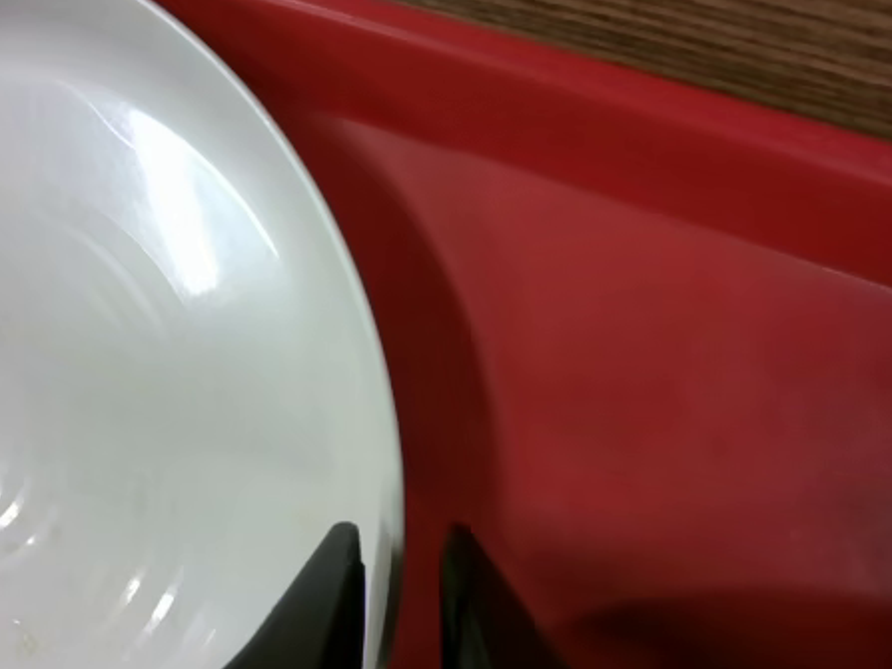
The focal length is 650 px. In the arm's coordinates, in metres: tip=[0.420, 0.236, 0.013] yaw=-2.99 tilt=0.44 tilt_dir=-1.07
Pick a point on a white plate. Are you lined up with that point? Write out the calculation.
White plate: pixel (80, 396)
Spot straight below the gripper: (418, 510)
Offset right in the image ≈ -0.061 m
Offset up in the image ≈ 0.019 m
Image right, in the arm's axes = (cos(yaw), sin(yaw)) = (cos(-2.99), sin(-2.99)) = (-0.989, -0.151)
Image up, in the arm's axes = (-sin(yaw), cos(yaw)) = (0.151, -0.989)
Move = offset right × image right + offset up × image up = -0.061 × (-0.989, -0.151) + 0.019 × (0.151, -0.989) = (0.063, -0.010) m
New position = tip + move = (0.420, 0.236) + (0.063, -0.010) = (0.483, 0.226) m
Distance to move = √(0.063² + (-0.010)²) = 0.064 m
Lined up (within 0.02 m)? 0.064 ≥ 0.02, so no
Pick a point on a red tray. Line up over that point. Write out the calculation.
Red tray: pixel (707, 294)
Spot straight below the gripper: (418, 510)
Offset right in the image ≈ 0.047 m
Offset up in the image ≈ 0.038 m
Image right, in the arm's axes = (cos(yaw), sin(yaw)) = (cos(-2.99), sin(-2.99)) = (-0.989, -0.151)
Image up, in the arm's axes = (-sin(yaw), cos(yaw)) = (0.151, -0.989)
Move = offset right × image right + offset up × image up = 0.047 × (-0.989, -0.151) + 0.038 × (0.151, -0.989) = (-0.041, -0.045) m
New position = tip + move = (0.420, 0.236) + (-0.041, -0.045) = (0.379, 0.191) m
Distance to move = √((-0.041)² + (-0.045)²) = 0.061 m
Already lined up (within 0.02 m)? 0.061 ≥ 0.02, so no
